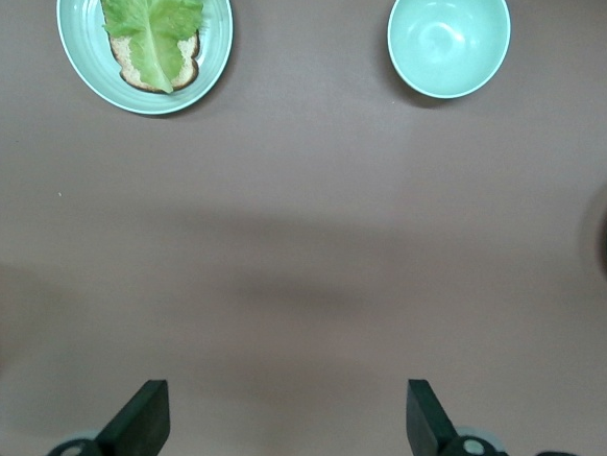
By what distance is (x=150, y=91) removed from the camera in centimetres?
48.7

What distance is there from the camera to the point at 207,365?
574mm

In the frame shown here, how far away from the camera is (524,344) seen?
558 millimetres

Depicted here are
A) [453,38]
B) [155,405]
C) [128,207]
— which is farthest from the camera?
[128,207]

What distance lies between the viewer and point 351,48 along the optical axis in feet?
1.60

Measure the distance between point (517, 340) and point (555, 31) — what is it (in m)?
0.40

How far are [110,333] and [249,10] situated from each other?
0.46m

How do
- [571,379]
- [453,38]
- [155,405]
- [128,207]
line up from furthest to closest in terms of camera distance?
[571,379]
[128,207]
[453,38]
[155,405]

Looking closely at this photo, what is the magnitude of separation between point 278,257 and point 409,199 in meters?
0.19

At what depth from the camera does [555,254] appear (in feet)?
1.74

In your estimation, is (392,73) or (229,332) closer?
(392,73)

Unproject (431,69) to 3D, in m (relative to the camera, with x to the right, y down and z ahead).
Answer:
(0.151, -0.188, 0.477)

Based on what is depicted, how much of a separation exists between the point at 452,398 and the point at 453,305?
145 millimetres

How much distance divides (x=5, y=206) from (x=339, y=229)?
1.433 ft

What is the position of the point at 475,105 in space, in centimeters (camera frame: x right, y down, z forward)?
(21.3, -15.1, 49.6)

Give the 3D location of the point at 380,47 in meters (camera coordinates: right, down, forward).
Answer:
(0.092, -0.217, 0.486)

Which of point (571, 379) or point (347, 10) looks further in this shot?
point (571, 379)

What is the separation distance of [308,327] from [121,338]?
0.26 meters

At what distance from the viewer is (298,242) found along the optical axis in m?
0.54

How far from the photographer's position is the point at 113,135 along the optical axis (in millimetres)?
513

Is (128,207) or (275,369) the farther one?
(275,369)

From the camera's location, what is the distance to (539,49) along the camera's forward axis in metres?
0.48

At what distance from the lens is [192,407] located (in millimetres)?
588
